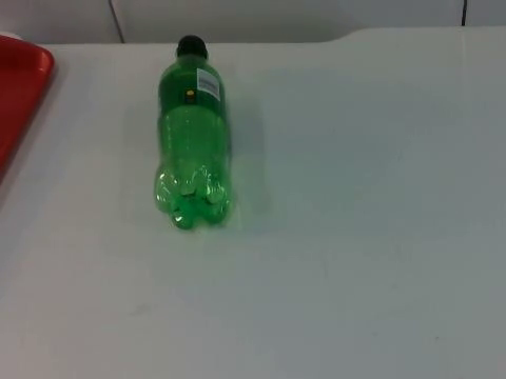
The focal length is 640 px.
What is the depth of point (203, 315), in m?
0.49
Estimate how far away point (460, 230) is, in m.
0.54
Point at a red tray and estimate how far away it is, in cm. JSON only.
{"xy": [26, 63], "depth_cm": 69.9}
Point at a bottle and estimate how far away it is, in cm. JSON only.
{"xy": [193, 186], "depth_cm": 51.4}
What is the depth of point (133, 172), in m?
0.60
